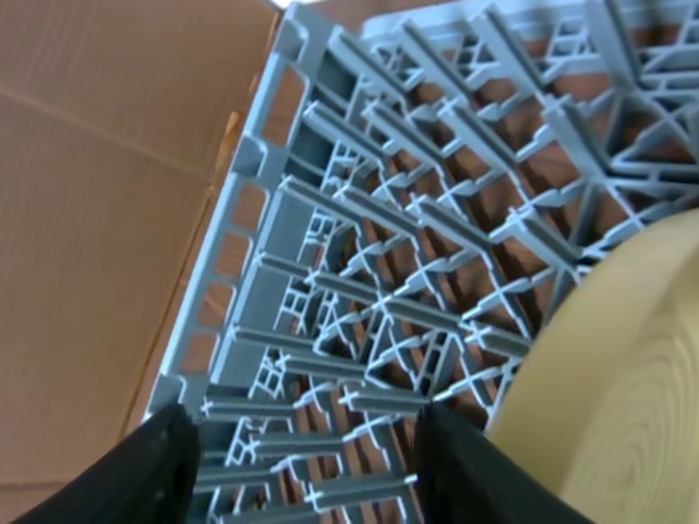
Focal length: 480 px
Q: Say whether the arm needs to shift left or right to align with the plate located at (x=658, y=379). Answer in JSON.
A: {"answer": "right"}
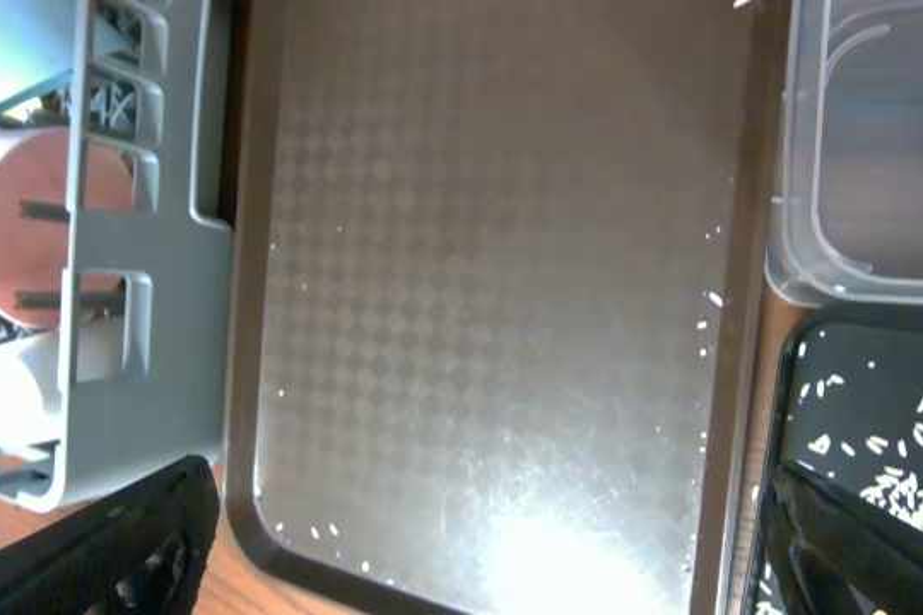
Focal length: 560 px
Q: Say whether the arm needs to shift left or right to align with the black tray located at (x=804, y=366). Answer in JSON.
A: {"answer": "right"}
